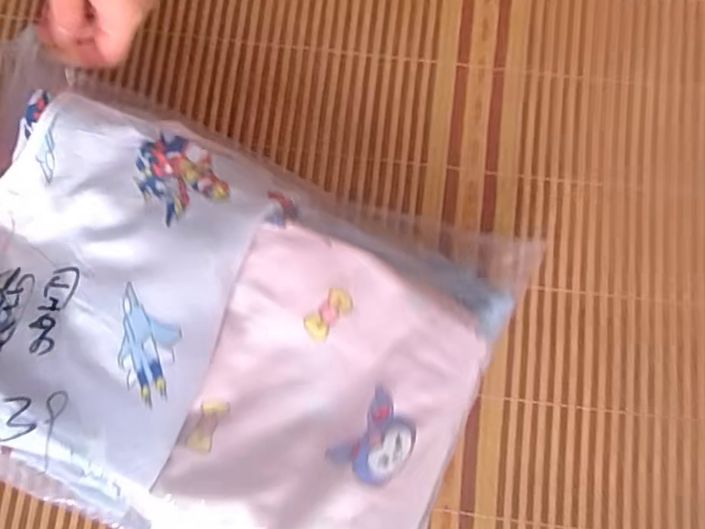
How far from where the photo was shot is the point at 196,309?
0.310m

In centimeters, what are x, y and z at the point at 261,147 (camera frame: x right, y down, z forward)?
(-6.8, -8.4, 43.7)

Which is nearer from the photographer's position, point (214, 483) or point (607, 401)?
point (214, 483)

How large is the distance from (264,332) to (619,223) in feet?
0.904

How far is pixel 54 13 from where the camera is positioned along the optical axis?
0.350 meters

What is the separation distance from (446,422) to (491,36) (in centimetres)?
30.3

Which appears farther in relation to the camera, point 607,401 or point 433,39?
point 433,39

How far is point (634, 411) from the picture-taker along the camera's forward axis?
415mm

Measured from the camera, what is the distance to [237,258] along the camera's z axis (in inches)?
12.97

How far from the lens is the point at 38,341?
29.8cm

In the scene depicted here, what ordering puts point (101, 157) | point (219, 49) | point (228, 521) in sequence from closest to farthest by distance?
point (228, 521)
point (101, 157)
point (219, 49)

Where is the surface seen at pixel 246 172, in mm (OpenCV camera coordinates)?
(-63, -53, 349)

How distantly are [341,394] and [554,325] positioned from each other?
0.567 ft

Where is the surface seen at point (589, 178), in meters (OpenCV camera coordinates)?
(0.164, -0.059, 0.465)

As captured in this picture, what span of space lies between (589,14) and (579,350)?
0.257 metres

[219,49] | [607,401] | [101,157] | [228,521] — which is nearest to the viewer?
[228,521]

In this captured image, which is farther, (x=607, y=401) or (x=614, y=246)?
(x=614, y=246)

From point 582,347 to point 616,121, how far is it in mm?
174

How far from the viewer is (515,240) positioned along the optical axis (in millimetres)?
444

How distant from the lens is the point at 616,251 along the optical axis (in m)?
0.453

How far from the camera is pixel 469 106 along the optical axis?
468 millimetres

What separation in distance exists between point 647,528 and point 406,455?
19.2cm

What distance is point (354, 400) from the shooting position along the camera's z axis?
328 millimetres
